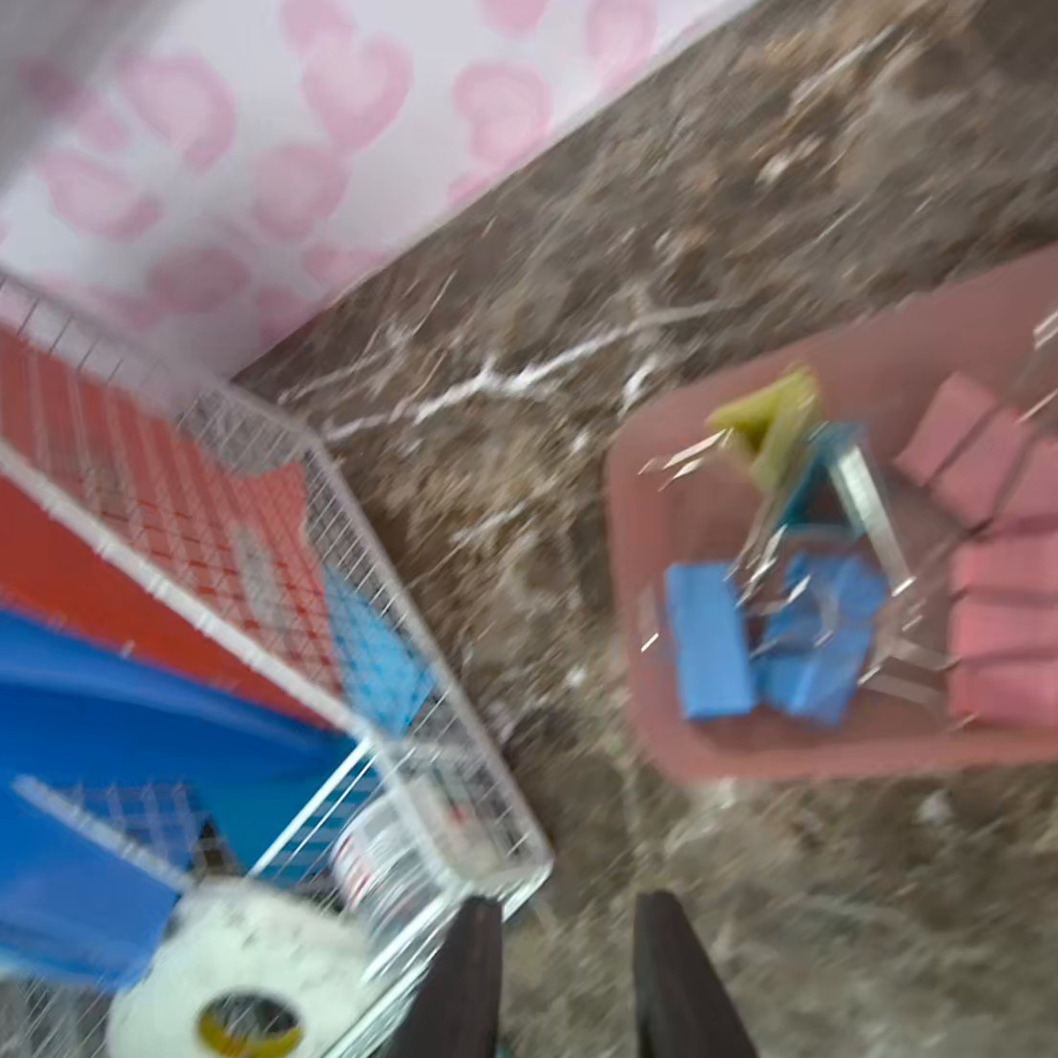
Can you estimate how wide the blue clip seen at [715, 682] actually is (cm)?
2.6 cm

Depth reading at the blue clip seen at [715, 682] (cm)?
22.2 cm

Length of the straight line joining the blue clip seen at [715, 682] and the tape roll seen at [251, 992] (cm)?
23.1 cm

